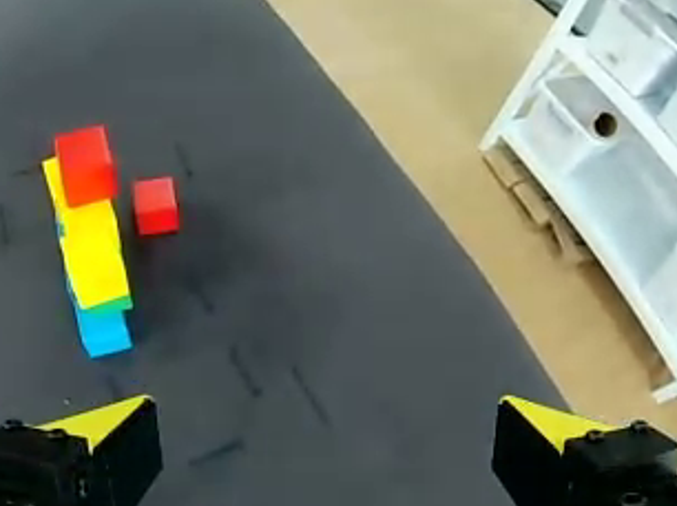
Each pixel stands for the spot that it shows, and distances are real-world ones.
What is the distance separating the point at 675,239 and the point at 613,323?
442mm

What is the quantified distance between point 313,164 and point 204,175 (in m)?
0.10

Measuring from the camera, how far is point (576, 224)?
1379 mm

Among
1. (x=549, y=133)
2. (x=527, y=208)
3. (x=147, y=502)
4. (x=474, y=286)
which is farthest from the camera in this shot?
(x=527, y=208)

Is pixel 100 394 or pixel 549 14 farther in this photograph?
pixel 549 14

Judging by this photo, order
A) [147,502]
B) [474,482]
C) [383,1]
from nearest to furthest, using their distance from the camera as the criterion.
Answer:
[147,502] < [474,482] < [383,1]

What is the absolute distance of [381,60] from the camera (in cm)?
176.7

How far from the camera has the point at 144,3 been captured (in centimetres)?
49.3

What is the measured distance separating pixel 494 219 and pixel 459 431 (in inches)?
48.90

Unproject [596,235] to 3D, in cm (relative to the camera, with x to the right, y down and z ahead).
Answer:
(81.7, -5.2, 132.8)

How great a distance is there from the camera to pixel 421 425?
30.7cm

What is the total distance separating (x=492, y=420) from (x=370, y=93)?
1.50m

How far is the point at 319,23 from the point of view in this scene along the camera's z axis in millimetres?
1810

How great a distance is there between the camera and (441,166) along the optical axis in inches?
59.93

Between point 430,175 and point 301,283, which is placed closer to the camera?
point 301,283

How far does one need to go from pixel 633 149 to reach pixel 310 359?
1.73 meters

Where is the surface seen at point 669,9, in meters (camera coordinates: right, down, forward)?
(1.139, -0.831, 1.147)

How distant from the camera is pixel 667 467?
0.205 ft

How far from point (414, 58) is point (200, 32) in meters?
1.55

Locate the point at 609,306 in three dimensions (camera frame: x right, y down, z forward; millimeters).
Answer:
(913, 185, 1387)

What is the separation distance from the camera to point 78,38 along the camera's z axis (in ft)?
1.42

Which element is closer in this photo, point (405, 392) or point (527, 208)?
point (405, 392)

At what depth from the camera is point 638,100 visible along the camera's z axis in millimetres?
1080
